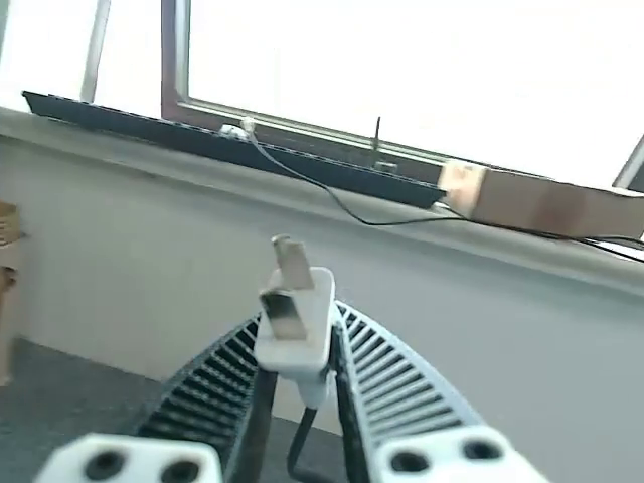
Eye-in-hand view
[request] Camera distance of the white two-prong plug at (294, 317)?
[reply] 10 cm
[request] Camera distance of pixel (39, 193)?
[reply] 52 cm
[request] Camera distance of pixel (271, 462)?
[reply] 45 cm
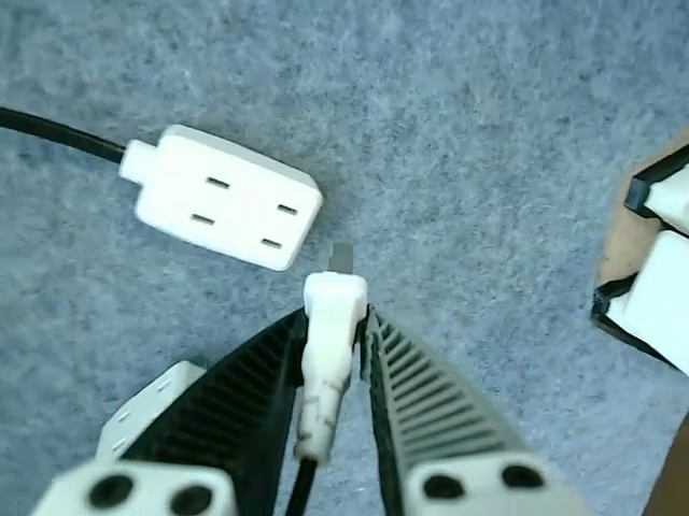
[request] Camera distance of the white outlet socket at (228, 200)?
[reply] 14 cm
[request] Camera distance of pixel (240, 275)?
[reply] 18 cm
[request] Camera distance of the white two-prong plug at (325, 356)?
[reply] 12 cm
